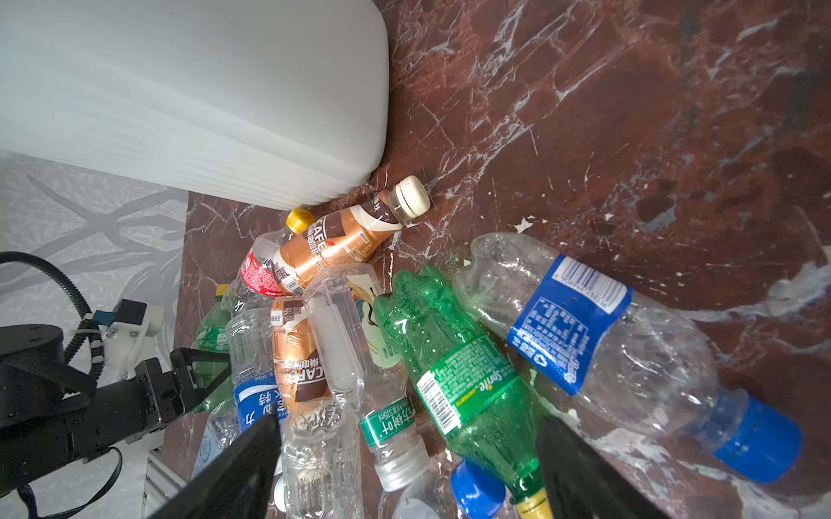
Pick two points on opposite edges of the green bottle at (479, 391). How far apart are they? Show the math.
Physical size ~ 5.6 cm
Opposite edges: (432, 419), (514, 371)
Apparent size = sqrt((514 - 432)**2 + (419 - 371)**2) = 95 px
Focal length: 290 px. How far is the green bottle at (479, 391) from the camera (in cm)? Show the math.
Depth = focal length * physical size / apparent size = 290 * 5.6 / 95 = 17.1 cm
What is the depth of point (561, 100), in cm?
21.1
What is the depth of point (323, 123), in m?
0.230
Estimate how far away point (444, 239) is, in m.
0.254
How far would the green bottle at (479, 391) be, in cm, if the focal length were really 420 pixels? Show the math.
Depth = focal length * physical size / apparent size = 420 * 5.6 / 95 = 24.8 cm
